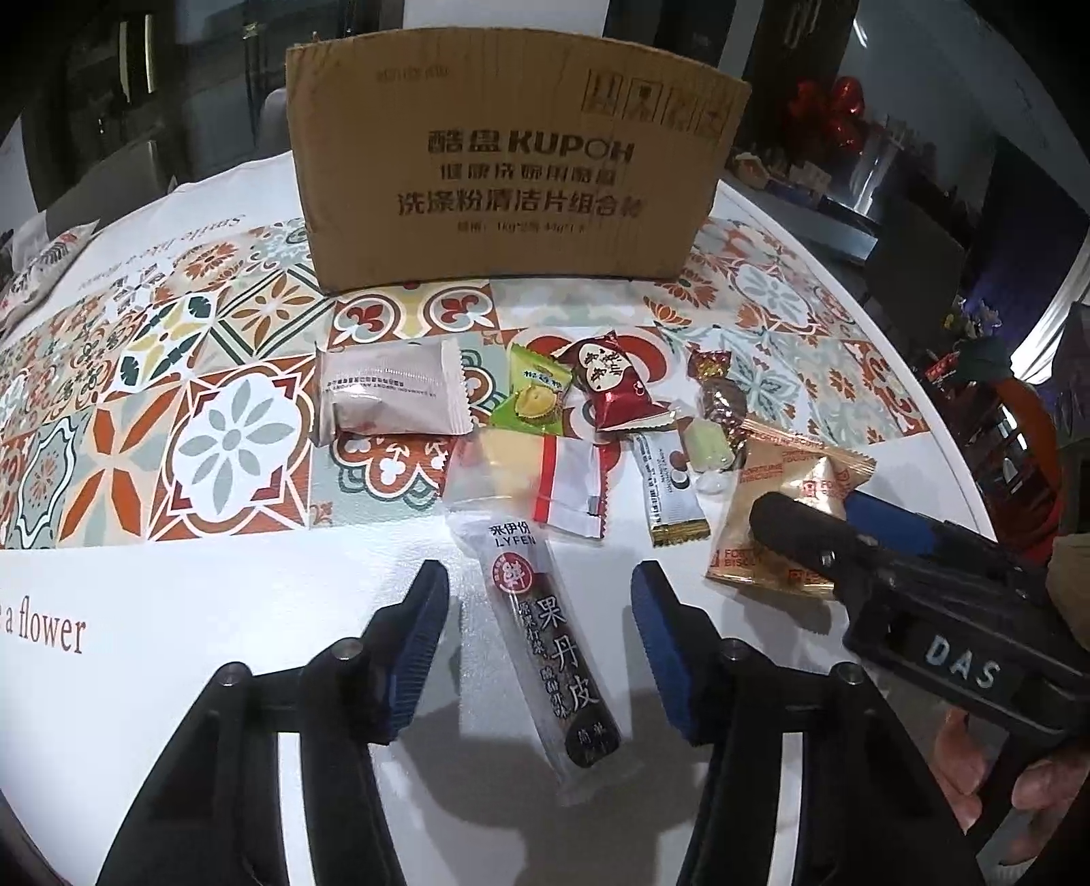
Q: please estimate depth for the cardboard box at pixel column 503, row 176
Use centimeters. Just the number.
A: 17.1
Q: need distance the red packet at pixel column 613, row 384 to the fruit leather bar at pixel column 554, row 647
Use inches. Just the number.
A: 4.2
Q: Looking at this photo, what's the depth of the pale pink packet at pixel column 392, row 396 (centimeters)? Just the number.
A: 14.8
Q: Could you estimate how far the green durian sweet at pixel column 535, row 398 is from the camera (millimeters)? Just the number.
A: 168
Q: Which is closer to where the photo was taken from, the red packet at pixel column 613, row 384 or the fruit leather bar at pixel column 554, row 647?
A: fruit leather bar
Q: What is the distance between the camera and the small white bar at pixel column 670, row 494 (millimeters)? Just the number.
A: 162
